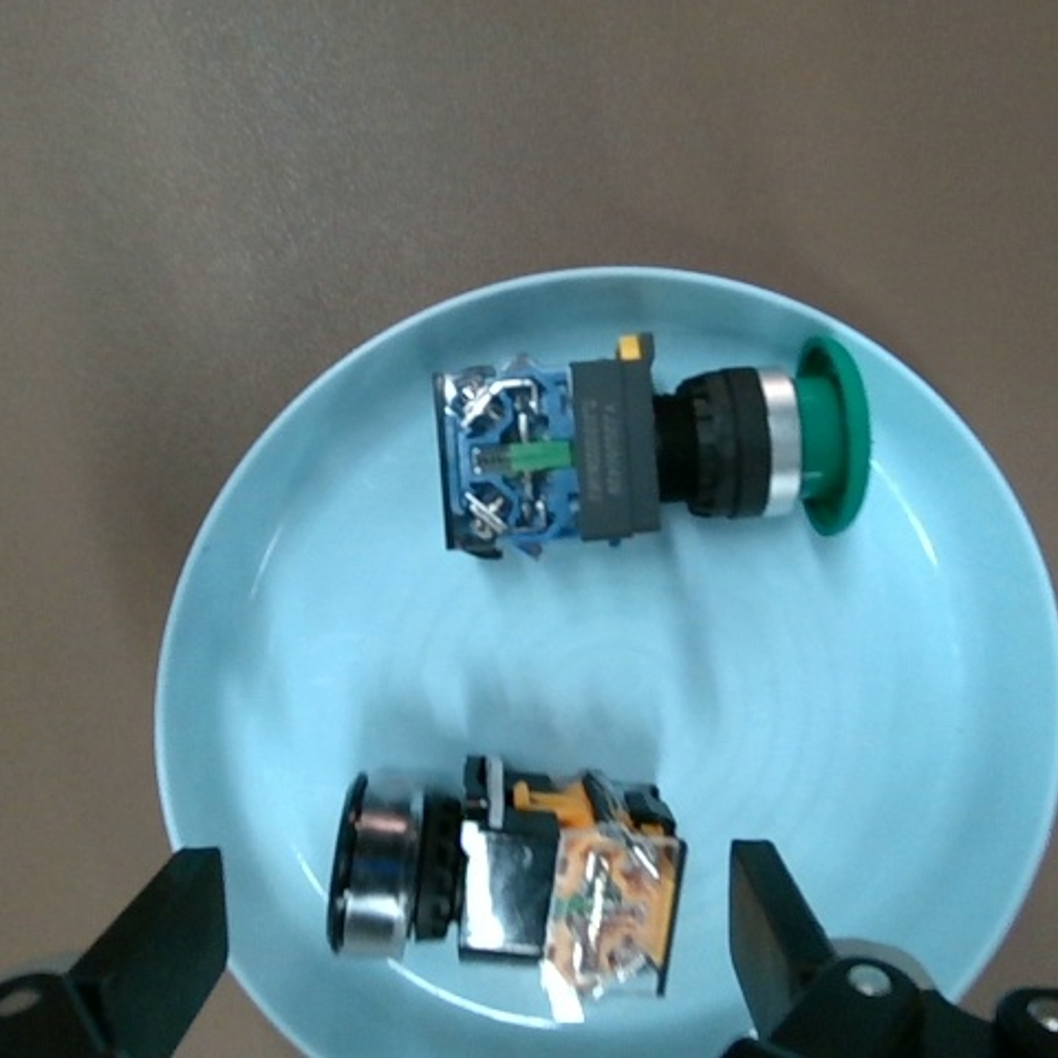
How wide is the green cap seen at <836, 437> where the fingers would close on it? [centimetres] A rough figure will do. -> 1 cm
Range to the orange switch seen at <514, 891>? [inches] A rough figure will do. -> 6 in
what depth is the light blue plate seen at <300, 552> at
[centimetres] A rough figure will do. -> 18 cm
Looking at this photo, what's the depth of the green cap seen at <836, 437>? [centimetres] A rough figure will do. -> 16 cm
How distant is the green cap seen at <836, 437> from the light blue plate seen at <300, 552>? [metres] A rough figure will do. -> 0.11 m
